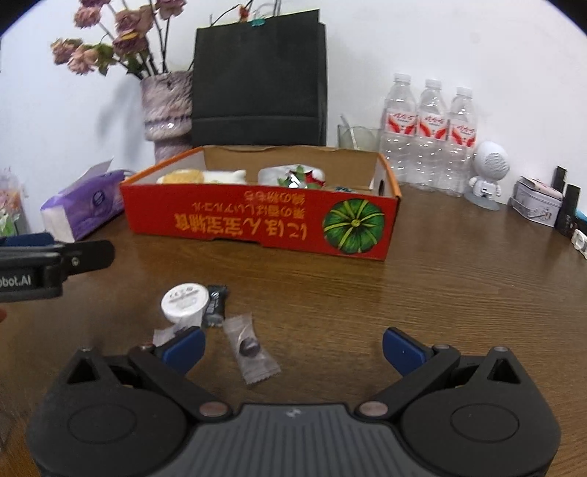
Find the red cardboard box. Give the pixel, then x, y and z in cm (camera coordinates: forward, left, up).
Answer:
(259, 220), at (27.0, 3.6, 4.4)

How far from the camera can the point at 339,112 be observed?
0.490 meters

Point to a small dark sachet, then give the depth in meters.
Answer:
[215,305], 0.206 meters

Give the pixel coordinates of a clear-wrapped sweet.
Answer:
(251, 349)

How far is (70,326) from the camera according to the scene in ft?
0.597

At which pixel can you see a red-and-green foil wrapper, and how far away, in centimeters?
[299,180], 33.8 centimeters

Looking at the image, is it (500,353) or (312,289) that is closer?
(500,353)

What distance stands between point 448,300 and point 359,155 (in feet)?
0.957

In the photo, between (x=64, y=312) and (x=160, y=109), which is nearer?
(x=64, y=312)

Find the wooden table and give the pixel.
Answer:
[459,279]

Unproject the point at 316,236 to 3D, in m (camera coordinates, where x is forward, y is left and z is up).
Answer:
(0.268, -0.021, 0.027)

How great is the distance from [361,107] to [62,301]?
1.911 feet

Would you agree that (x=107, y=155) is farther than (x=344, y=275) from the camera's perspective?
Yes

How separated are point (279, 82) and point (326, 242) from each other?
1.030ft

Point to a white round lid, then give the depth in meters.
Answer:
[184, 302], 0.204 meters

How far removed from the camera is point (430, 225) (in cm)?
34.9

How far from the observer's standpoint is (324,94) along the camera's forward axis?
0.431 m

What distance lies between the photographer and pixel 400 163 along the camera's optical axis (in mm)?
474

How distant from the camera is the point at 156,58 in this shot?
1.435ft

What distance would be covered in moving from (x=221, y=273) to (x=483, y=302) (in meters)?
0.254

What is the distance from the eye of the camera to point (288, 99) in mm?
399

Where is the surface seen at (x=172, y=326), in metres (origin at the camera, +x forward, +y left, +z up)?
(0.190, 0.093, -0.047)

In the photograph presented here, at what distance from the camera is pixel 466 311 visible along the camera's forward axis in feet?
0.676
